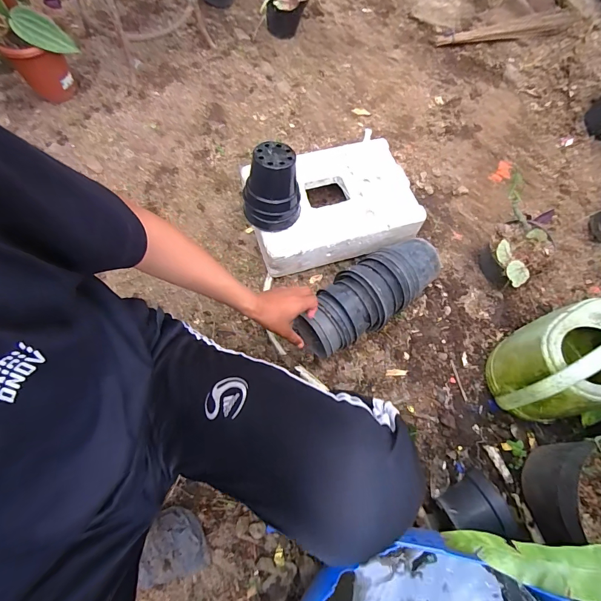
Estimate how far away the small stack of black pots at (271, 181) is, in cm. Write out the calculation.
Opposite edges: (268, 140), (275, 232)
Physical span ≈ 19.1 cm
Span in pixels = √((275 − 268)² + (232 − 140)²) = 92 px
Focal length ≈ 340 px
Distance from the camera = focal length × physical span ÷ span in pixels = 340 × 19.1 ÷ 92 = 70.6 cm
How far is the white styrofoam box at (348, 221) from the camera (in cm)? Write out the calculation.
Opposite edges: (260, 252), (424, 208)
Physical span ≈ 42.4 cm
Span in pixels = √((424 − 260)² + (252 − 208)²) = 170 px
Distance from the camera = focal length × physical span ÷ span in pixels = 340 × 42.4 ÷ 170 = 84.8 cm
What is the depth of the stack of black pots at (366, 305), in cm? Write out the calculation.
Opposite edges: (301, 337), (437, 252)
Physical span ≈ 36.3 cm
Span in pixels = √((437 − 301)² + (337 − 252)²) = 160 px
Distance from the camera = focal length × physical span ÷ span in pixels = 340 × 36.3 ÷ 160 = 77.1 cm
